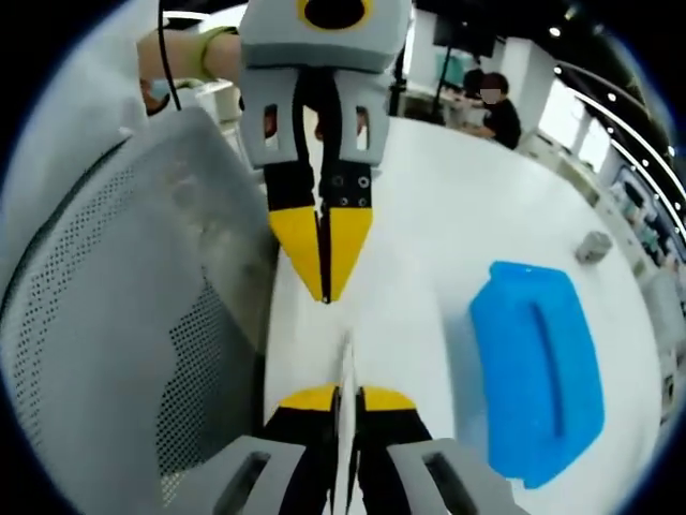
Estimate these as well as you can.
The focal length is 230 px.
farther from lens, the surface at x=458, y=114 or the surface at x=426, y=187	the surface at x=458, y=114
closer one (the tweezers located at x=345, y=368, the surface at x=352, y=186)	the surface at x=352, y=186
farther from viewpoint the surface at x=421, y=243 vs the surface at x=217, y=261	the surface at x=421, y=243
